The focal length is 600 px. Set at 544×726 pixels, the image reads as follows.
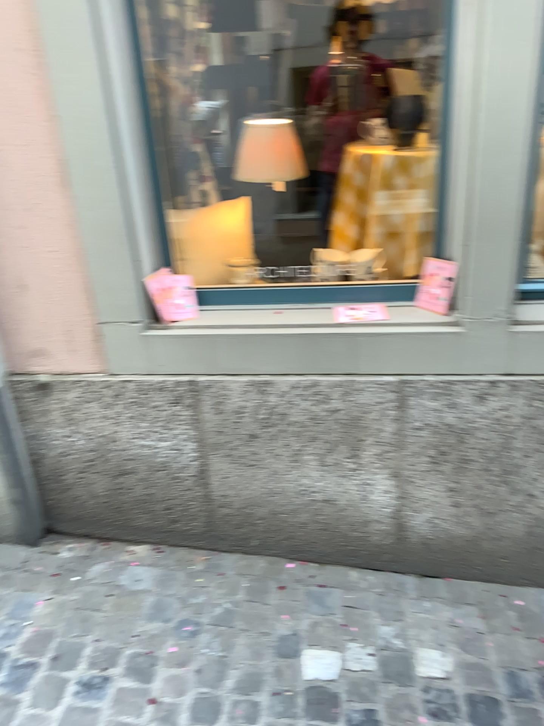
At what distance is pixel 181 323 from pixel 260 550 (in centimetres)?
84

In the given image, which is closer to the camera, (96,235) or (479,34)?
(479,34)

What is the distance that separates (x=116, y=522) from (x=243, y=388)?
72cm

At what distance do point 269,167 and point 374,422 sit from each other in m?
0.83

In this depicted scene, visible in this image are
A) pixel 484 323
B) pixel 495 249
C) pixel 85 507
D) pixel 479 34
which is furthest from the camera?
pixel 85 507

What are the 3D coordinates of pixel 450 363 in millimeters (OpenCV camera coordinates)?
(515, 23, 1720)

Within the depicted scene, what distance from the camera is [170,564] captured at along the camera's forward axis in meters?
2.04

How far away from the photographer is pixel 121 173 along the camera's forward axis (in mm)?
1653

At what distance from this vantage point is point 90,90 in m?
1.55

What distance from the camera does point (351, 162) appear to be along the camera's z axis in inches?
82.8

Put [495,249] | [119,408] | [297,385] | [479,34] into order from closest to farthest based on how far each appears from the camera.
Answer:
1. [479,34]
2. [495,249]
3. [297,385]
4. [119,408]

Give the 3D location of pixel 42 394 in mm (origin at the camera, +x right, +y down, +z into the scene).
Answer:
(-741, 127, 1947)

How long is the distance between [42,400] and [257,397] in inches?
28.1

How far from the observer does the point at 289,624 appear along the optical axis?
5.99ft

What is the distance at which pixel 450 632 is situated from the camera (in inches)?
71.0

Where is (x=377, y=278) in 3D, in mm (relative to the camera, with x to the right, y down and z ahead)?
(373, -271, 2111)

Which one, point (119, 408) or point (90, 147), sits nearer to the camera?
point (90, 147)

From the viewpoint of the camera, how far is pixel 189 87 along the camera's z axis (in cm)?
195

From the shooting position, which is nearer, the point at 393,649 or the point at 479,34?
the point at 479,34

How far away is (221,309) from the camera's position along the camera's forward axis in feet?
6.19

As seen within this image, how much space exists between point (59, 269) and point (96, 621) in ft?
3.49

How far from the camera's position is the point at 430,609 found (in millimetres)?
1880

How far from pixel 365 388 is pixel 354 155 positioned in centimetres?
85
